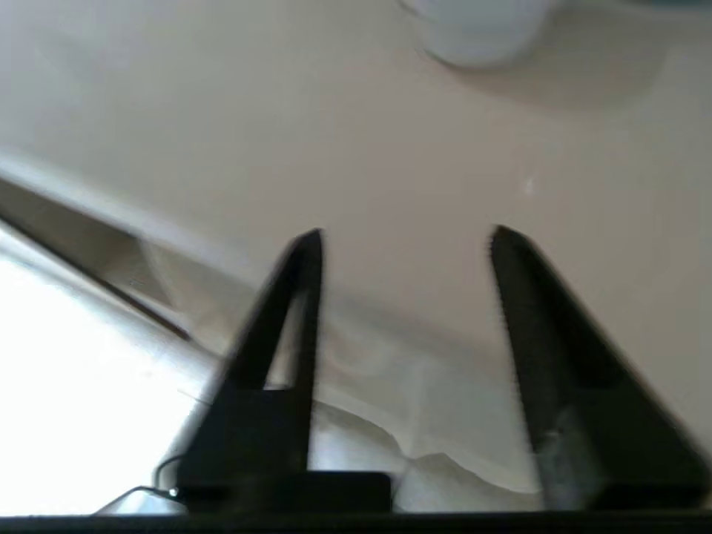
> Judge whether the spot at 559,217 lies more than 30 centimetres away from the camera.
No.
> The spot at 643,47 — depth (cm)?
22.2 centimetres.
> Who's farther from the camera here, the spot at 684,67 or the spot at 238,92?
The spot at 238,92.
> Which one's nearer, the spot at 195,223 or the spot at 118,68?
The spot at 195,223.
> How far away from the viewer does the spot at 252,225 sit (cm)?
21.6 centimetres.
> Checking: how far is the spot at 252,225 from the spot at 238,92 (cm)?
8.6 centimetres.
